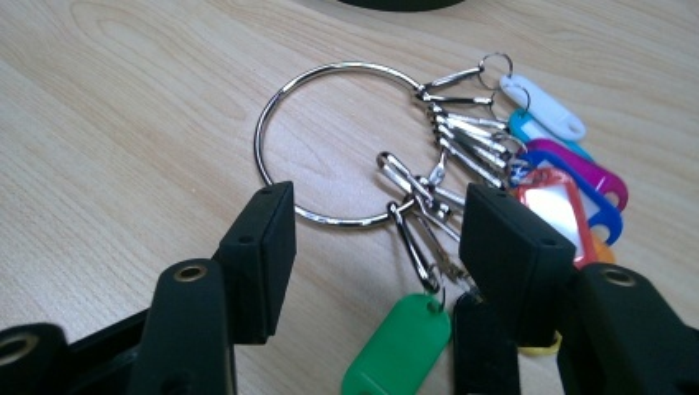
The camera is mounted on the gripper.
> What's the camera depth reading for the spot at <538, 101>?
The spot at <538, 101> sits 6.8 inches from the camera.
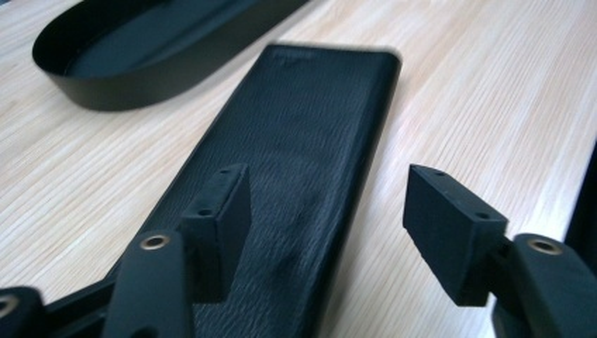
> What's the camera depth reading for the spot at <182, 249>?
The spot at <182, 249> sits 2.5 inches from the camera.
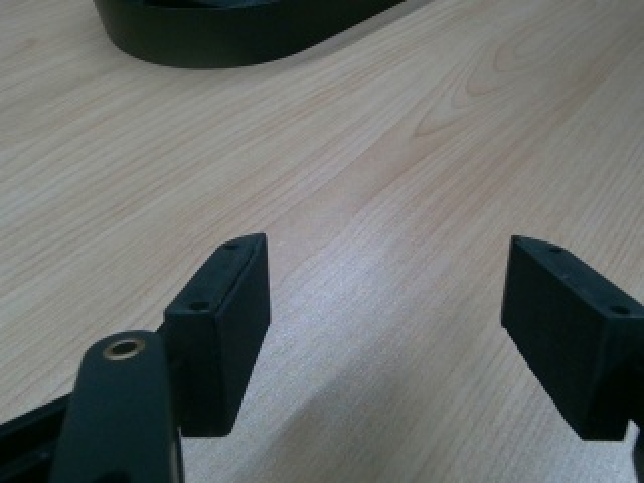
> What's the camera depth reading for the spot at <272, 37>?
The spot at <272, 37> sits 9.1 inches from the camera.
